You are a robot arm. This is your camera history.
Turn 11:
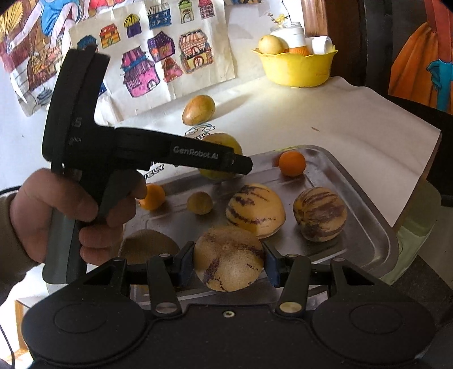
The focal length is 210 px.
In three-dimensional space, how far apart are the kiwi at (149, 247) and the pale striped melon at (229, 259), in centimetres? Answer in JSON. {"value_cm": 9.4}
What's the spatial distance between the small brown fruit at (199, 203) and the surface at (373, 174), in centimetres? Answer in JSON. {"value_cm": 22.6}
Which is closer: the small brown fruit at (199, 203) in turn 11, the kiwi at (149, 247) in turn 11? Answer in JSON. {"value": "kiwi"}
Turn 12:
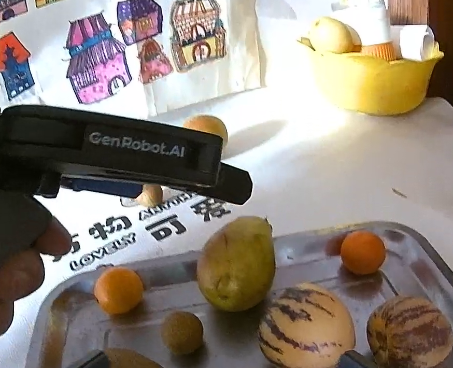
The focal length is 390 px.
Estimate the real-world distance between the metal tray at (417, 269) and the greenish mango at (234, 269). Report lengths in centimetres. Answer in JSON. {"value_cm": 14.5}
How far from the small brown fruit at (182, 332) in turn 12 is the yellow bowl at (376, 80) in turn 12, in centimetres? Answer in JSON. {"value_cm": 39.7}
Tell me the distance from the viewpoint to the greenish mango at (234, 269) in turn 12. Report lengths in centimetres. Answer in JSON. {"value_cm": 23.5}
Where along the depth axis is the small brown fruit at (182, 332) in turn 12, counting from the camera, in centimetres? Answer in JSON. {"value_cm": 22.5}
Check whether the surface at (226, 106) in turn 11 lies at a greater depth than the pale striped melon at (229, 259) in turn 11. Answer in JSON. {"value": true}
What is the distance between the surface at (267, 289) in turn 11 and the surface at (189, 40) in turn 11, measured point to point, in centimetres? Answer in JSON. {"value_cm": 50.7}
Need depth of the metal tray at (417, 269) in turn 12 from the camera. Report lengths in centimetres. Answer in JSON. {"value_cm": 26.7}
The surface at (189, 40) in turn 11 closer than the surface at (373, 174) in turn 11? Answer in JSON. {"value": false}
